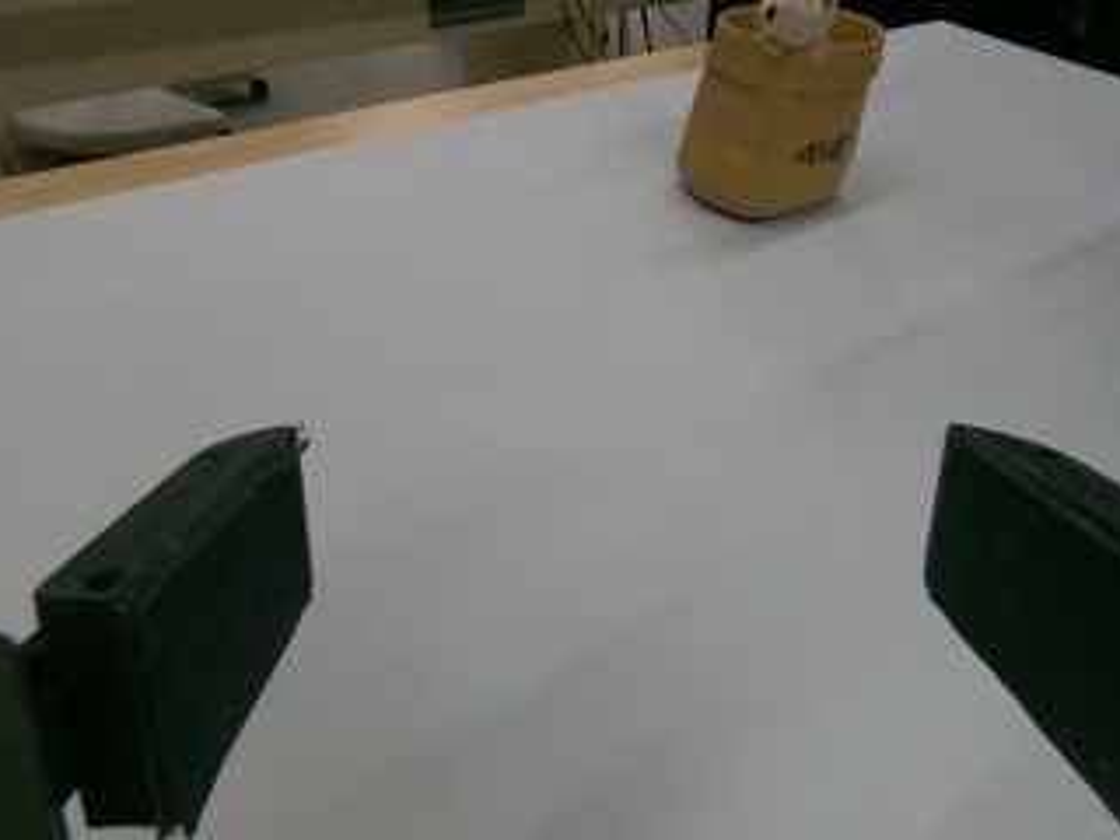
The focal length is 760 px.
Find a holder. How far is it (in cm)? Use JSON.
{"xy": [775, 134], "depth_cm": 33.0}
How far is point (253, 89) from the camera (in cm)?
203.0
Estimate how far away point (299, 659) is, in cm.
18.8
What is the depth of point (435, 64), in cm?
228.7
